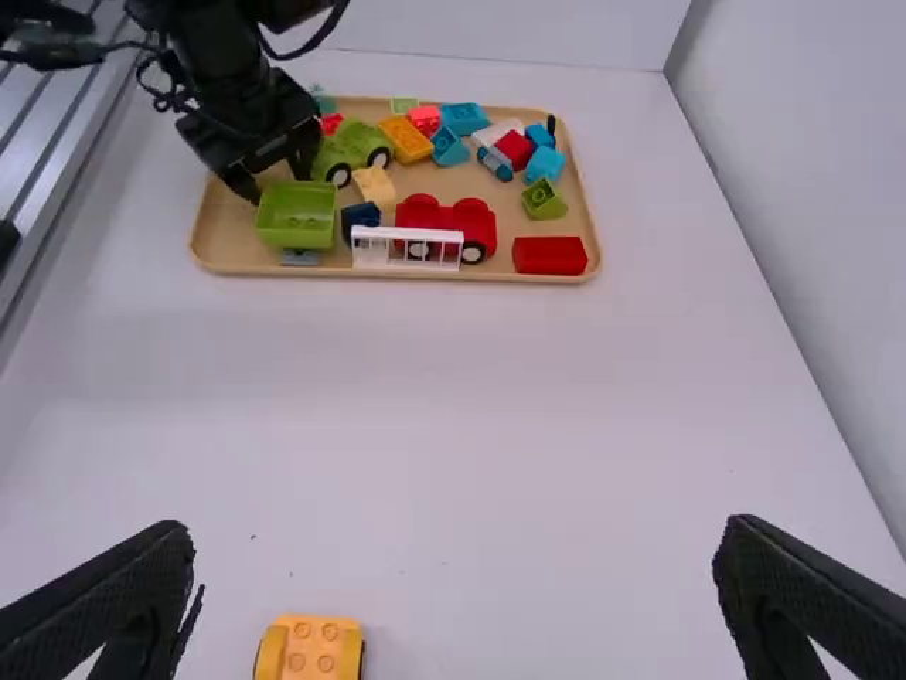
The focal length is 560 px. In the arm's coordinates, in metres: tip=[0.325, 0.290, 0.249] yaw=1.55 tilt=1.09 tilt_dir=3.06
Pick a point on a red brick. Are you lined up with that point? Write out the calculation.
Red brick: at (548, 254)
Going straight down, the gripper lands: below the picture
Gap right in the picture ≈ 0.115 m
Gap up in the picture ≈ 0.343 m
Picture right, in the arm's axes = (cos(yaw), sin(yaw)) = (cos(1.55), sin(1.55)) = (0.021, 1.000)
Picture up, in the arm's axes = (-sin(yaw), cos(yaw)) = (-1.000, 0.021)
Move = gap right × picture right + gap up × picture up = 0.115 × (0.021, 1.000) + 0.343 × (-1.000, 0.021) = (-0.341, 0.122) m
Target = tip + move = (0.325, 0.290) + (-0.341, 0.122) = (-0.016, 0.412) m
Length of the move = √((-0.341)² + 0.122²) = 0.362 m
Lined up (within 0.02 m)? 0.362 ≥ 0.02, so no
